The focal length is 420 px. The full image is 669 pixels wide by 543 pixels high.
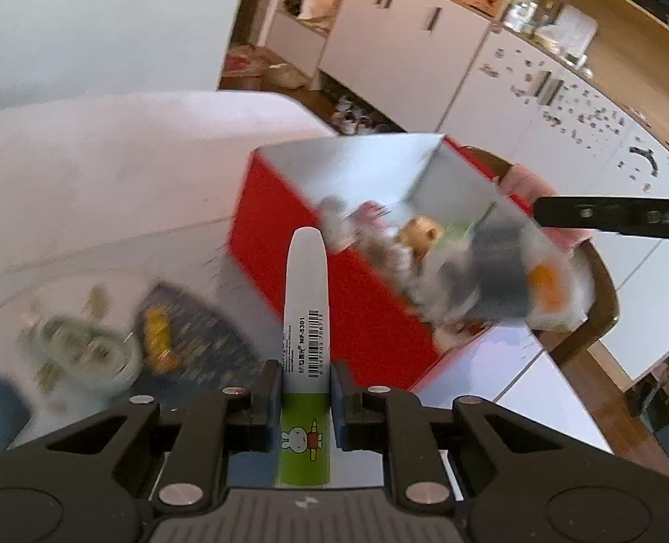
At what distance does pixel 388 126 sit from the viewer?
2395 millimetres

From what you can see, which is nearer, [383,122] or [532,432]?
[532,432]

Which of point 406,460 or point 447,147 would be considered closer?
point 406,460

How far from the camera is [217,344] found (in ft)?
0.997

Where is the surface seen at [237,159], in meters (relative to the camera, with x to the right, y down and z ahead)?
(-0.117, -0.137, 0.482)

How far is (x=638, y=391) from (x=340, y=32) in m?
2.717

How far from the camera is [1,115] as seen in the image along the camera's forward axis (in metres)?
0.379

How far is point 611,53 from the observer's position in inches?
59.77

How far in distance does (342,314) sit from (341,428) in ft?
0.619

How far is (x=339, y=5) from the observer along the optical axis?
2271 millimetres

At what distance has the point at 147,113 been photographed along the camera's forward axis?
48.7cm

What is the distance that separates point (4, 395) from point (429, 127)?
7.409 feet

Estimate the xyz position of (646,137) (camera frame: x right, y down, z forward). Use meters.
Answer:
(1.348, -0.565, 1.336)

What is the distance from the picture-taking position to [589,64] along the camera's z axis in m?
1.627

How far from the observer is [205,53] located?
120.4cm

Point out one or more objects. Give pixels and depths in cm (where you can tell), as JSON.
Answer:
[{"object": "red box", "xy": [338, 289]}, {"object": "shelves", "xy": [646, 9]}, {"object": "pale table", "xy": [46, 177], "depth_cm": 34.6}, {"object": "packet", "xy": [506, 278]}, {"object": "glue stick", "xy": [305, 323], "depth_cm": 13.6}]

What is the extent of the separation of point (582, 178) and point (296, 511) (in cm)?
197.9

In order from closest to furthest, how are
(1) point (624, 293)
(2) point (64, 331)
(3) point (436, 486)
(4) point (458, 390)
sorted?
1. (3) point (436, 486)
2. (2) point (64, 331)
3. (4) point (458, 390)
4. (1) point (624, 293)
